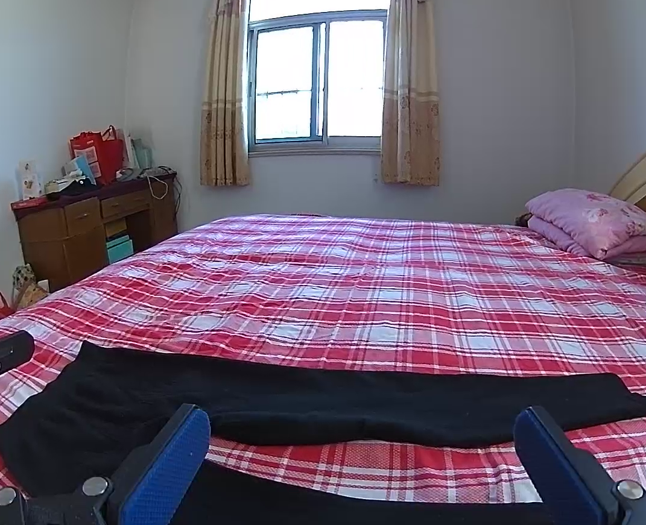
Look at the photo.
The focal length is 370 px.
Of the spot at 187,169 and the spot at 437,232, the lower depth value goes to the spot at 437,232.
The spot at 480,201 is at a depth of 2.2 metres.
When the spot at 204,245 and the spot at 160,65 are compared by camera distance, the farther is the spot at 160,65.
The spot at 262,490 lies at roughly 0.3 metres from the camera.
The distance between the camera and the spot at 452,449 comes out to 0.3 metres.
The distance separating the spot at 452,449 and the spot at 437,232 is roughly 1.1 metres.
